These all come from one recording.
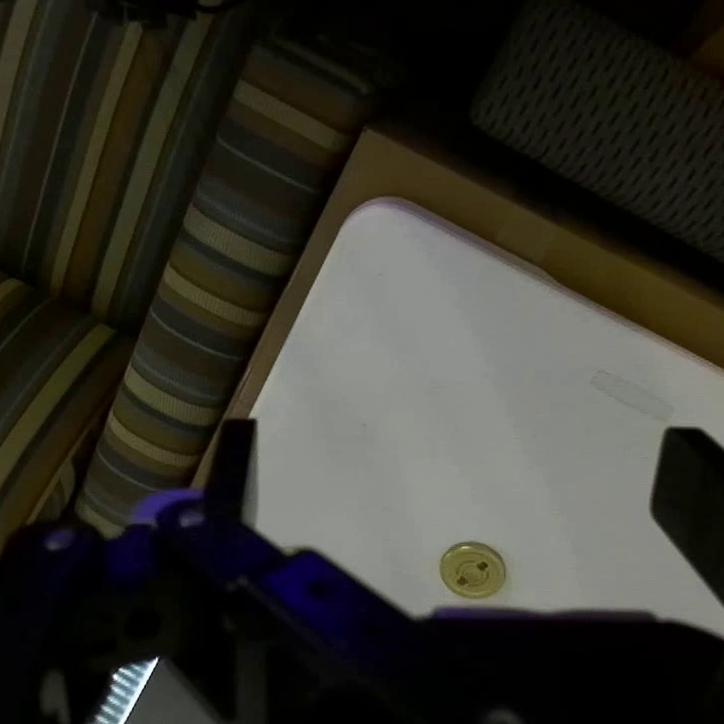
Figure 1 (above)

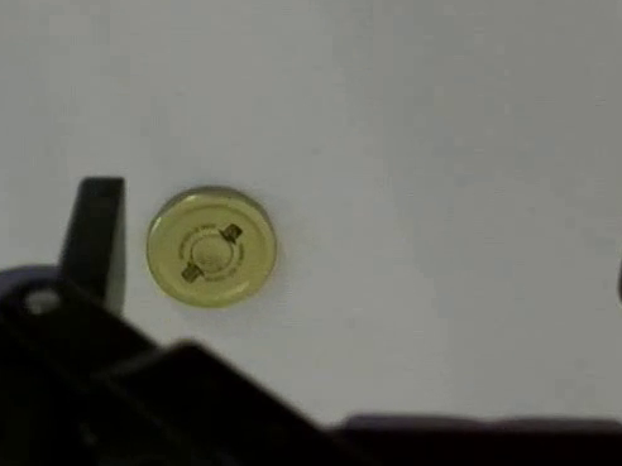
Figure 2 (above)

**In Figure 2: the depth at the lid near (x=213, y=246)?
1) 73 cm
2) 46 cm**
2)

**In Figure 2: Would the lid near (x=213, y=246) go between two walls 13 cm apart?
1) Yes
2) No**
1)

